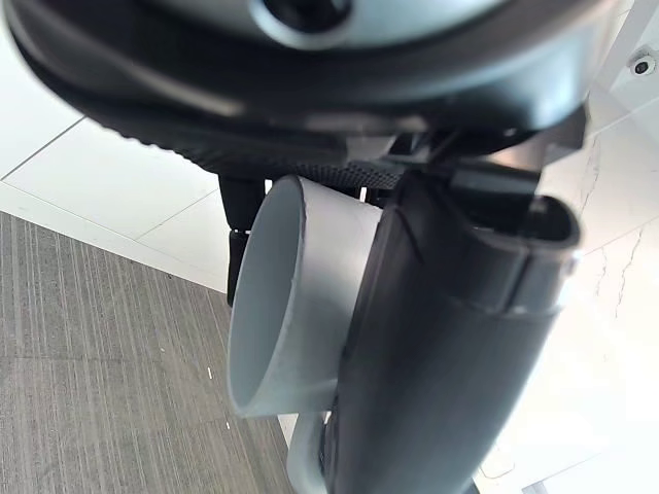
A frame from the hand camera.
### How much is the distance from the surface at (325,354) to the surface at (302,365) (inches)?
0.3

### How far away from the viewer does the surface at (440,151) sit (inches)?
2.4

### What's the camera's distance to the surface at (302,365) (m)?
0.081

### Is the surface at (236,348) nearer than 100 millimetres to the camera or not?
No.

